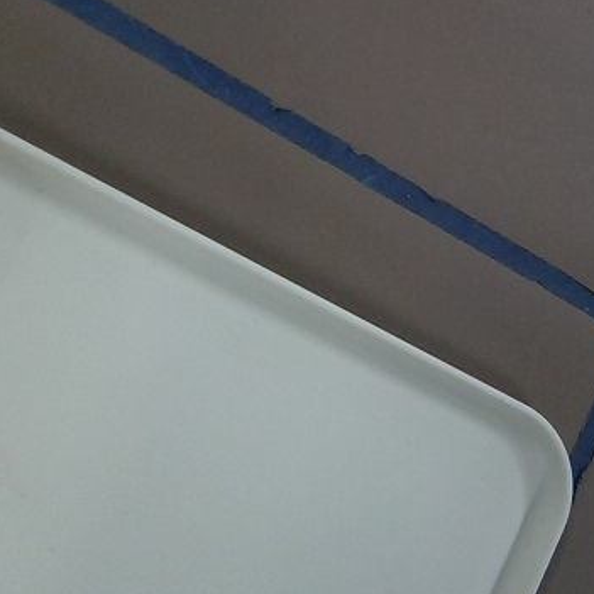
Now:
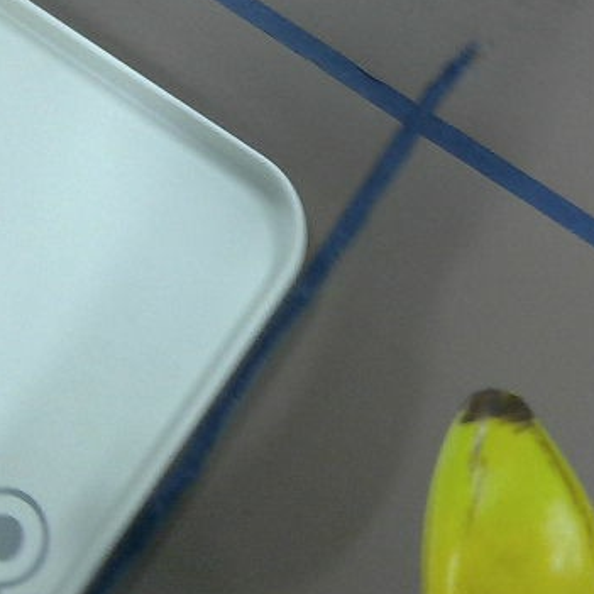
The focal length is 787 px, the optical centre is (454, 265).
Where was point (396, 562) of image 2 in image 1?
out of view
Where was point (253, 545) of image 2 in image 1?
out of view
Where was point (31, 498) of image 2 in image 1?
out of view
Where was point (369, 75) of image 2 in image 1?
[589, 290]
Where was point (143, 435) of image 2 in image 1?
out of view
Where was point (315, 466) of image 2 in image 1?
out of view
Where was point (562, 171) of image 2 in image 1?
out of view
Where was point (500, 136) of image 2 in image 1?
out of view
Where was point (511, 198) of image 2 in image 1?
out of view
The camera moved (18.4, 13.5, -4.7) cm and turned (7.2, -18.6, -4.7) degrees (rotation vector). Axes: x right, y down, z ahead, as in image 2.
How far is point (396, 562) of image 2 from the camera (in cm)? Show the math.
In image 1: out of view, so can't triangulate
Depth by eye ≈ 29.7 cm
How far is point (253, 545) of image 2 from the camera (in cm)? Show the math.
In image 1: out of view, so can't triangulate
Depth by eye ≈ 29.8 cm
